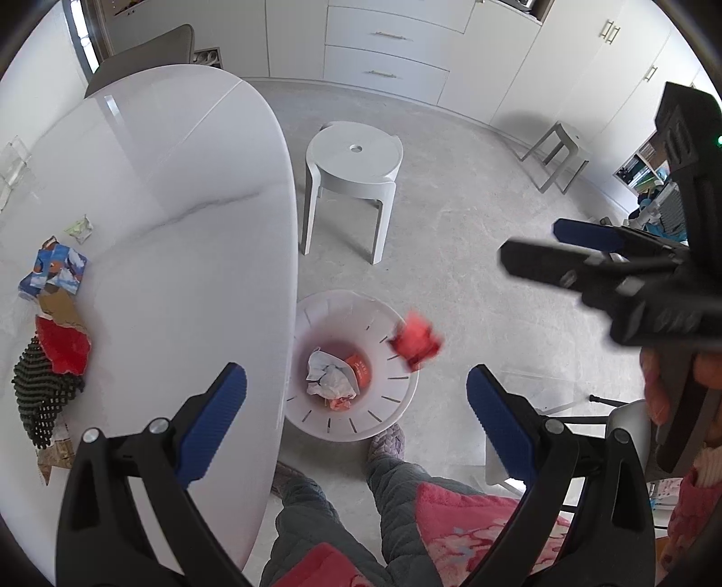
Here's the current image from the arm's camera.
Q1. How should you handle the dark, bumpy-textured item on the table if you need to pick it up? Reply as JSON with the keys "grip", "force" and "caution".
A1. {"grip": "pinch a raised fold between the fingertips", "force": "light", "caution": "lift it straight up so you don't drag the scraps beside it"}

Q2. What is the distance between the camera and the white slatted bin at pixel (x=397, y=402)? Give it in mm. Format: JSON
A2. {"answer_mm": 450}

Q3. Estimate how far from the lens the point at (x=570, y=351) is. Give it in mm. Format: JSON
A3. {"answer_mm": 1068}

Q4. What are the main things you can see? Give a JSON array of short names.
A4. ["white table", "crumpled wrappers and scraps", "white stool", "round bin", "blurry red item in mid-air", "white cabinets and drawers", "gray folding stool", "person's legs", "gripper fingers"]

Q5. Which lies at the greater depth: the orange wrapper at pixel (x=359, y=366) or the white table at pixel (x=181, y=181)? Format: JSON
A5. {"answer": "orange wrapper"}

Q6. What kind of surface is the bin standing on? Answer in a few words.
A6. A smooth light gray floor

